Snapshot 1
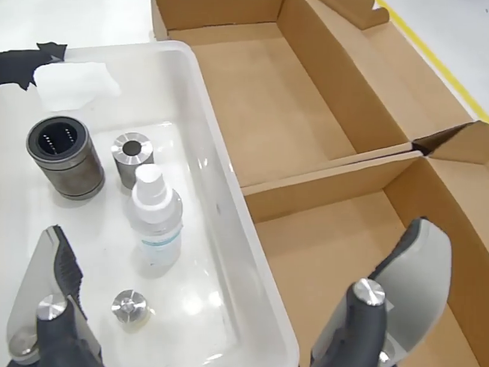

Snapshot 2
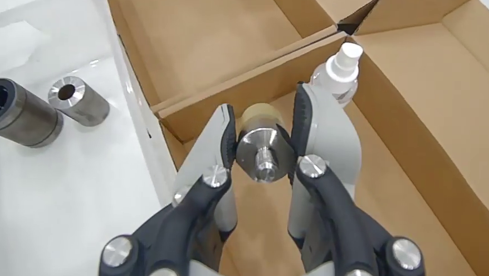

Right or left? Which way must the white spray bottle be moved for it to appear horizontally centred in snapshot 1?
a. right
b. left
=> a
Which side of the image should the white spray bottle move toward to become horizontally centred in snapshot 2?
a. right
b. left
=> b
